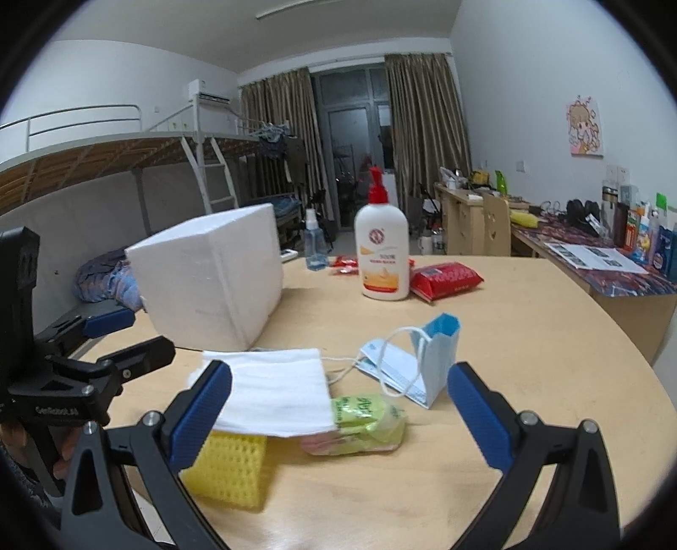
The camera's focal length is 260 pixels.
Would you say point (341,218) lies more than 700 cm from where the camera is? No.
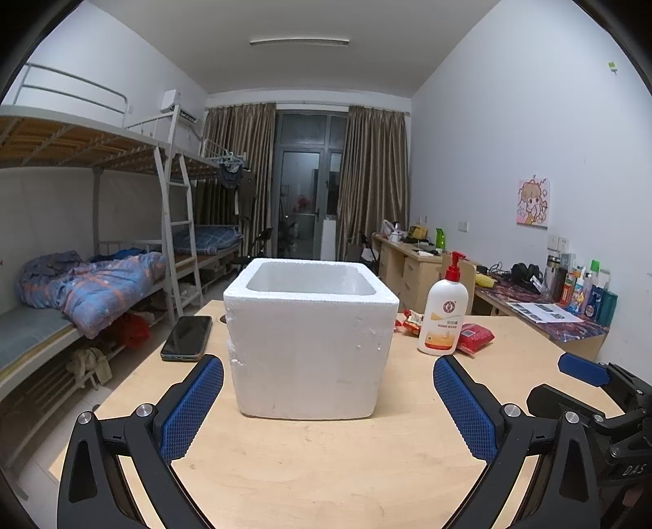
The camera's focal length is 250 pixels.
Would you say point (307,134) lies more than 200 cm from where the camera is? Yes.
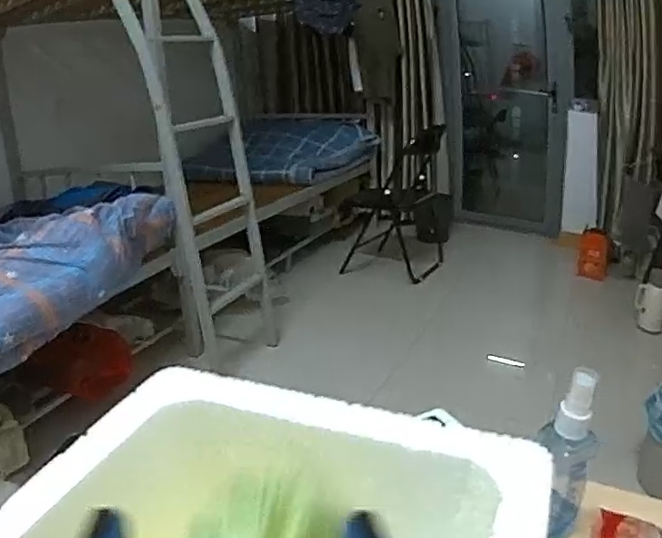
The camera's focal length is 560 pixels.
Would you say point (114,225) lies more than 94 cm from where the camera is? Yes.
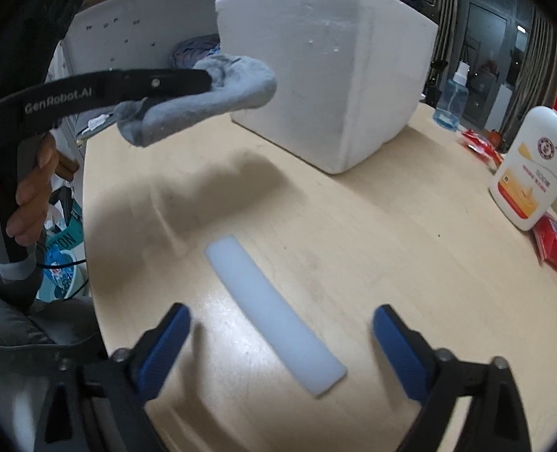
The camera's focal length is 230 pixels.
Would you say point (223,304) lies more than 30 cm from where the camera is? No.
